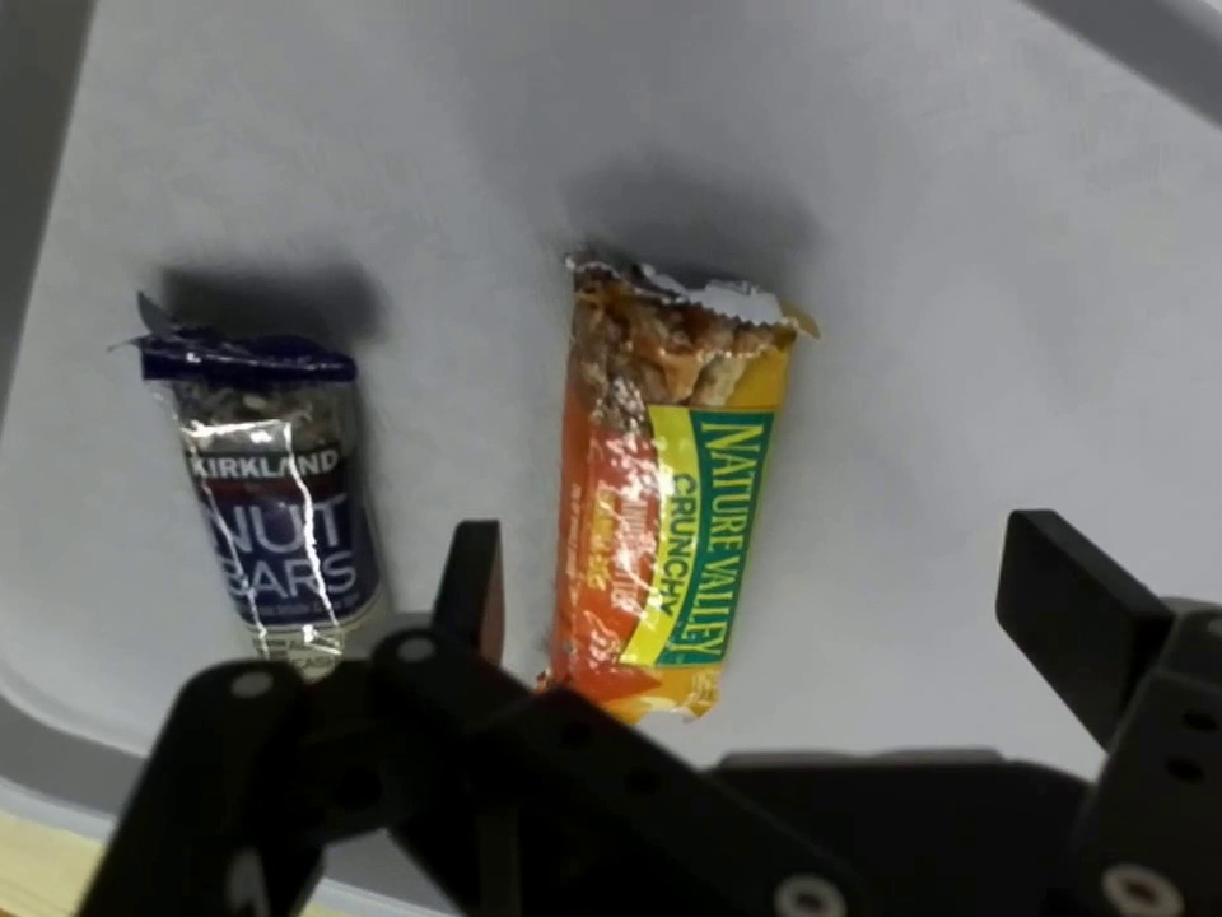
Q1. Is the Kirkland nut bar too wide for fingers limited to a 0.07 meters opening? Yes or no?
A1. No

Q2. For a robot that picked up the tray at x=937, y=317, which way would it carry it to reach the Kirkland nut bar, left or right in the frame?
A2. left

